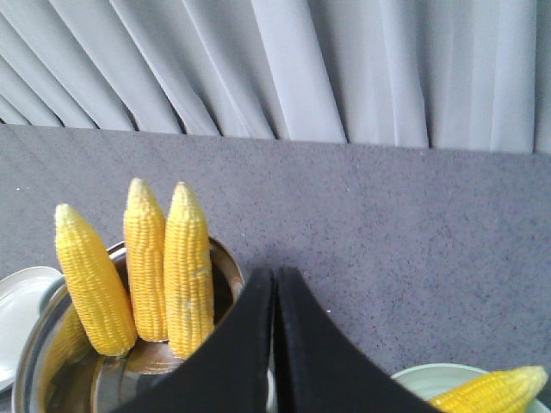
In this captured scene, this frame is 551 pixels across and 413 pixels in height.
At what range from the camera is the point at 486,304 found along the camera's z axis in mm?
450

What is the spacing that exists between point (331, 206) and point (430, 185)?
0.136 metres

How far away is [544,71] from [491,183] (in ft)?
0.476

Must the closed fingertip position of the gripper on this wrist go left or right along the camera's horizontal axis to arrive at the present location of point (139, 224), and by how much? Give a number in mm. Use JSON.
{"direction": "left", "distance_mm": 134}

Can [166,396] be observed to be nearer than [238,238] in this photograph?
Yes

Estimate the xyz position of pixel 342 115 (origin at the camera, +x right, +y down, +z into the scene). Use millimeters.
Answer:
(101, -119, 645)

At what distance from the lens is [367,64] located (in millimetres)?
570

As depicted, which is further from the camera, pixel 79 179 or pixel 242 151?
pixel 79 179

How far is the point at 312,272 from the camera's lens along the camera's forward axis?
542 millimetres

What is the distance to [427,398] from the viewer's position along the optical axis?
1.300ft

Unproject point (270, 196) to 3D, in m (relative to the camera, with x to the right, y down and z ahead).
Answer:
(-0.007, 0.004, 0.655)

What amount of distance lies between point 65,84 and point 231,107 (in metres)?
0.365

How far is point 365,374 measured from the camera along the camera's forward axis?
0.224ft

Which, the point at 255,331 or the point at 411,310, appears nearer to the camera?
the point at 255,331

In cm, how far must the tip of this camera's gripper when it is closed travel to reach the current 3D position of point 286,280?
1.7

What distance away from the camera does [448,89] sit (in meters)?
0.550

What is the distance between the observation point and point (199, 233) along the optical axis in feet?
1.330

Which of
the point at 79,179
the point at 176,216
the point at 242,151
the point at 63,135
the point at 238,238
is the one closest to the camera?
the point at 176,216

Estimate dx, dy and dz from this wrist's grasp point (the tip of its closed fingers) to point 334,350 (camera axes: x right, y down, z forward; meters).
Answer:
(0.010, -0.002, -0.044)

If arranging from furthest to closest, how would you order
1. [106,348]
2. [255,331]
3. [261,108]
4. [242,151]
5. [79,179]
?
[79,179] > [242,151] > [261,108] > [106,348] > [255,331]

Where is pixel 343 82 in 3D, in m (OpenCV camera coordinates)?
(0.097, -0.158, 0.602)

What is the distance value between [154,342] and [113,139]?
562 mm

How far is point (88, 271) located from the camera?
0.417 metres

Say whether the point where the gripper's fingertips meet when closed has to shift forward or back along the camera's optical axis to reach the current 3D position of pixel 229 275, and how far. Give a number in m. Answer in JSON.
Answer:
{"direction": "forward", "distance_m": 0.296}

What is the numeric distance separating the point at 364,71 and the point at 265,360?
557mm

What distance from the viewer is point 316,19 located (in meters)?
0.536

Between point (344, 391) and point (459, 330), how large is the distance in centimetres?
43.3
